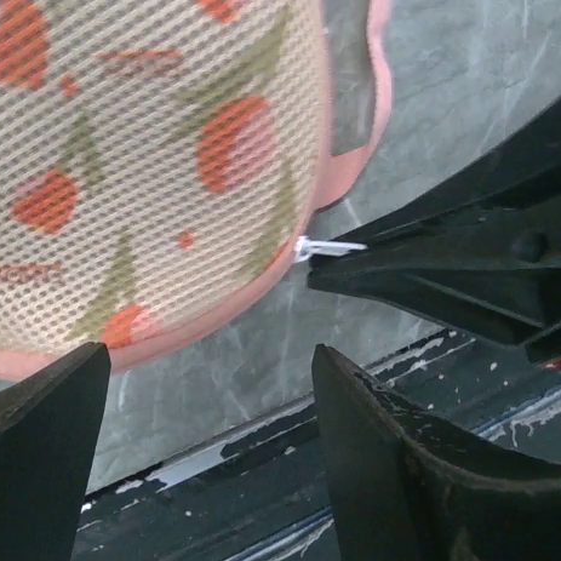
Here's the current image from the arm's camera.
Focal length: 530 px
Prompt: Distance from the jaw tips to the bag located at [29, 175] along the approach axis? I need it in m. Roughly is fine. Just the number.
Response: 0.04

